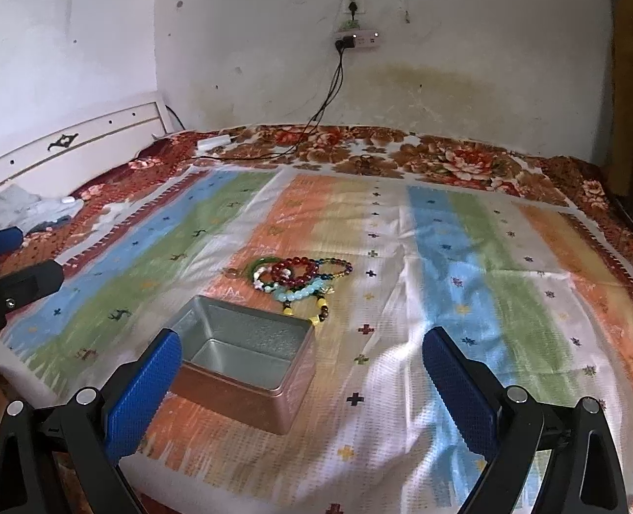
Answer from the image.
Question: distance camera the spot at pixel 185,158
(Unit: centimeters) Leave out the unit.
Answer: 103.5

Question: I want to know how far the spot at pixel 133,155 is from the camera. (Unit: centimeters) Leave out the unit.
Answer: 106.0

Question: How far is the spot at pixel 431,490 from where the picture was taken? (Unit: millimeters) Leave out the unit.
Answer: 180

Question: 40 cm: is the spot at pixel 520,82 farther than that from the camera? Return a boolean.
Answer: True

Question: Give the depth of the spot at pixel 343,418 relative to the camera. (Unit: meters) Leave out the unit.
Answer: 0.247

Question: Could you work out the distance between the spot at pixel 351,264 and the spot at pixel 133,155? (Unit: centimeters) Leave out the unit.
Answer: 111.1

